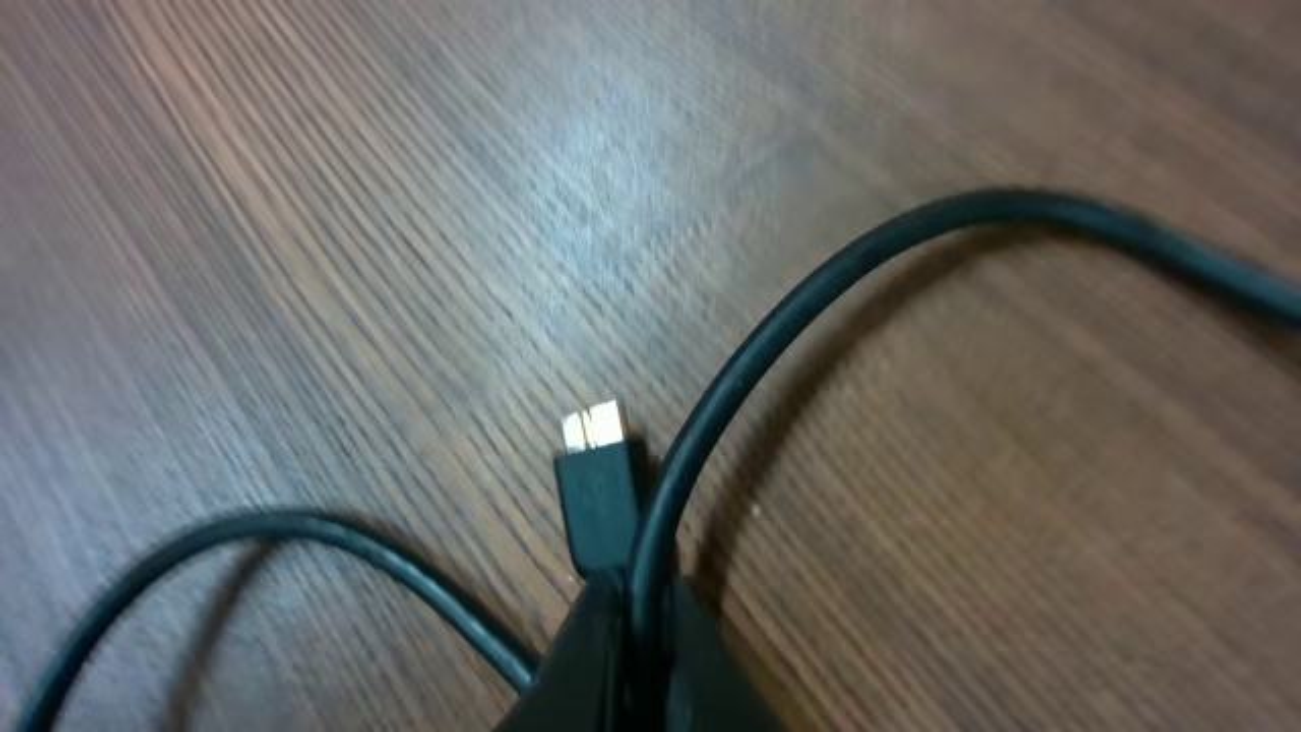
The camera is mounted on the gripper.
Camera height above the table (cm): 11.2
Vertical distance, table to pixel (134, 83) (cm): 0.0
